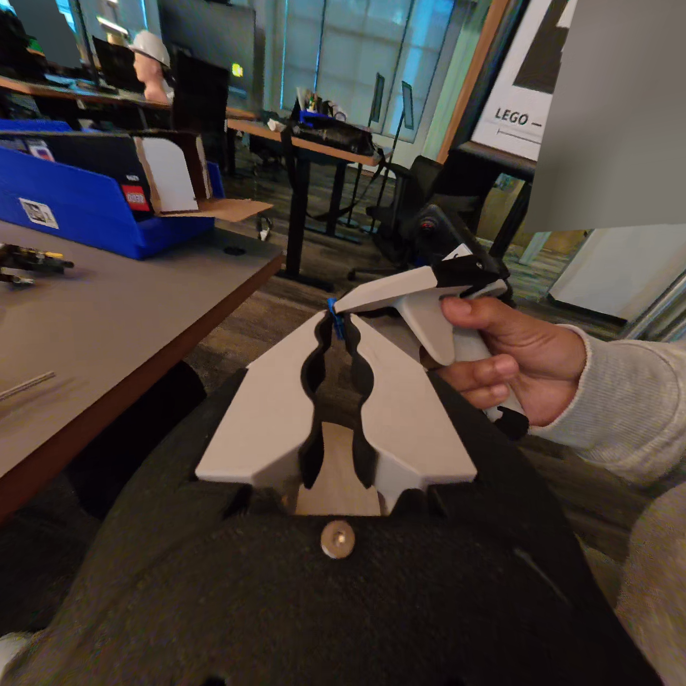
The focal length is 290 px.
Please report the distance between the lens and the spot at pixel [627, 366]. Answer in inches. Approximately 7.5 in.
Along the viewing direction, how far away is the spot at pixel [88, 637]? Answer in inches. Approximately 1.6 in.
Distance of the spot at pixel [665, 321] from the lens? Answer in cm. Approximately 206.3 cm.
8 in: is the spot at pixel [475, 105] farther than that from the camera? Yes.
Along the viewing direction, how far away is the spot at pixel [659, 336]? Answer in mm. Approximately 2055 mm.
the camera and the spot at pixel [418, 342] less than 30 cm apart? Yes.
